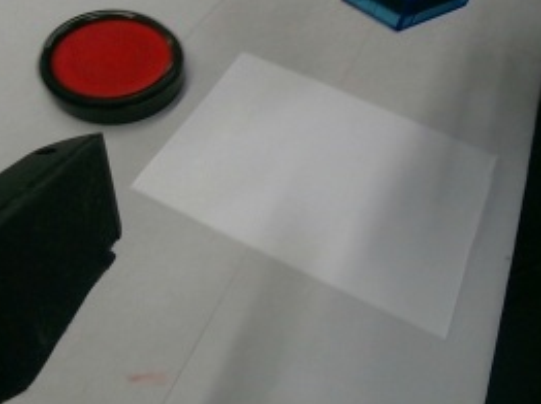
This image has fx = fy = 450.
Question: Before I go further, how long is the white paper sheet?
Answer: The estimated length of the white paper sheet is 14.7 cm.

